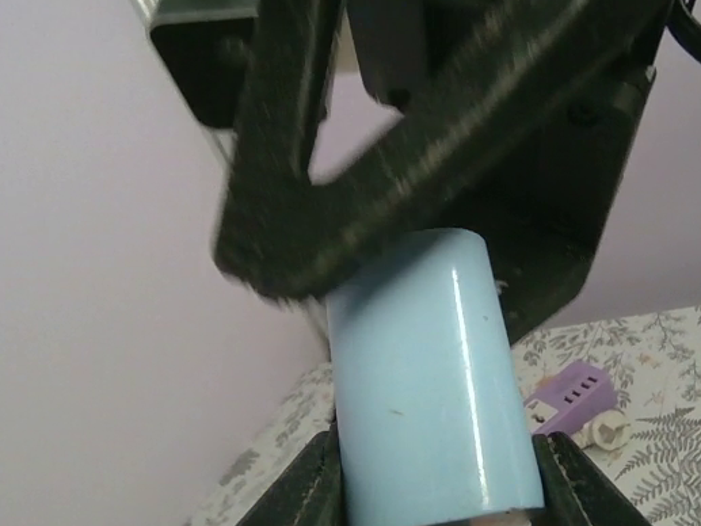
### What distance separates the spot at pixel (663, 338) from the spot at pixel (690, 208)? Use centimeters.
Approximately 15.2cm.

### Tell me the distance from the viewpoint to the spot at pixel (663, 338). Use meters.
Maybe 0.559m.

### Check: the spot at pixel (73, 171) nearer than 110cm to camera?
yes

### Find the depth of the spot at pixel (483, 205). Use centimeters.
Close to 16.6cm.

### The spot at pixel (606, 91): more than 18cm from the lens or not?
no

